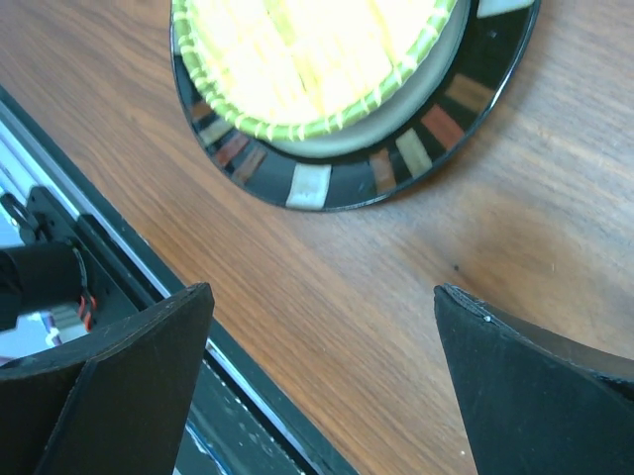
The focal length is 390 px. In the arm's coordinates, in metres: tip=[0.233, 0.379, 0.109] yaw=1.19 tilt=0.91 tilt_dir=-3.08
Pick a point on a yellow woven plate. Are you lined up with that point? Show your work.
Yellow woven plate: pixel (291, 69)
Where the gripper would land if lowered straight down: (400, 261)
Gap right in the picture ≈ -0.053 m
Gap up in the picture ≈ 0.109 m
Picture right, in the arm's axes = (cos(yaw), sin(yaw)) = (cos(1.19), sin(1.19)) = (0.372, 0.928)
Picture up, in the arm's axes = (-sin(yaw), cos(yaw)) = (-0.928, 0.372)
Move = gap right × picture right + gap up × picture up = -0.053 × (0.372, 0.928) + 0.109 × (-0.928, 0.372) = (-0.121, -0.009) m
Target = tip + move = (0.233, 0.379) + (-0.121, -0.009) = (0.112, 0.370) m
Length of the move = √((-0.121)² + (-0.009)²) = 0.121 m
Lined up (within 0.02 m)? 0.121 ≥ 0.02, so no
